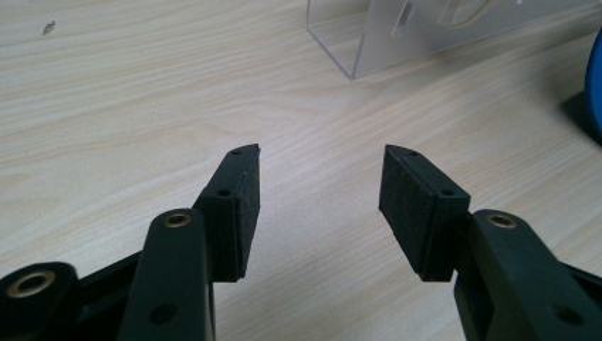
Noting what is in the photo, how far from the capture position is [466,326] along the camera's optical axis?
0.069 metres

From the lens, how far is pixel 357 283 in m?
0.136

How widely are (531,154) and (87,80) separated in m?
0.279

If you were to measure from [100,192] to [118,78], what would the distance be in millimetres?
82

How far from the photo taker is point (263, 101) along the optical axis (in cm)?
19.2

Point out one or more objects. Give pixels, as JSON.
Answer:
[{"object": "clear stand", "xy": [425, 27]}]

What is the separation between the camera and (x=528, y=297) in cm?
5.0

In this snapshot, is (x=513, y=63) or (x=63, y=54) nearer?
(x=63, y=54)

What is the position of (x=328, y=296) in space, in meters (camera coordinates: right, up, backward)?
(0.013, -0.055, -0.132)

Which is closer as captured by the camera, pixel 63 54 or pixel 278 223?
pixel 278 223

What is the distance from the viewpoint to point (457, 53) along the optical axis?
0.235 meters

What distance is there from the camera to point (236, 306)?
0.127 meters

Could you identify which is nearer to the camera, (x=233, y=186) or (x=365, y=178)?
(x=233, y=186)

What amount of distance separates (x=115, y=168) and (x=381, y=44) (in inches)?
6.58

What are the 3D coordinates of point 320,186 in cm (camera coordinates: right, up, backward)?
(1.1, -0.9, -16.2)

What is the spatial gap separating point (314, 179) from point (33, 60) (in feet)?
0.642

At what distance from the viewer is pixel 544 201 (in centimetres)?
17.0

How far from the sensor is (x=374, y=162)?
17.4cm
